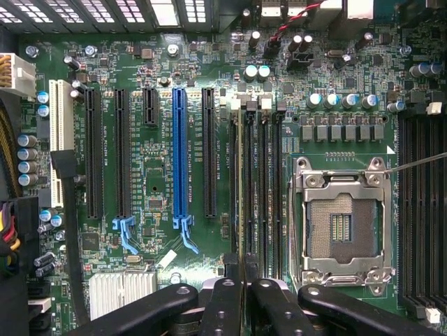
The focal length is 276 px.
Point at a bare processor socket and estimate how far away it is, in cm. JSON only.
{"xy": [341, 223], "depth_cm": 20.0}
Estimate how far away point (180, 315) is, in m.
0.091
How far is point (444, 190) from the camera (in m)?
0.202
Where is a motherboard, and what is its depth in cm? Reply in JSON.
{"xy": [157, 176], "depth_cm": 20.0}
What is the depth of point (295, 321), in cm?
7.8
